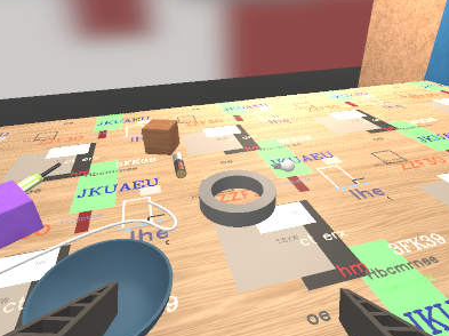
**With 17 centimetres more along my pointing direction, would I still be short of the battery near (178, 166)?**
Yep

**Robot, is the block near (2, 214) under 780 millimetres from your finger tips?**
Yep

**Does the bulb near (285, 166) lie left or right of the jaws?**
right

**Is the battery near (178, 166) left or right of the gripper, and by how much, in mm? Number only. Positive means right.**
-87

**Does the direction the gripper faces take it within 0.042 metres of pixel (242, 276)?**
Nope

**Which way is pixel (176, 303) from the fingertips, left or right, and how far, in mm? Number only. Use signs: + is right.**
-53

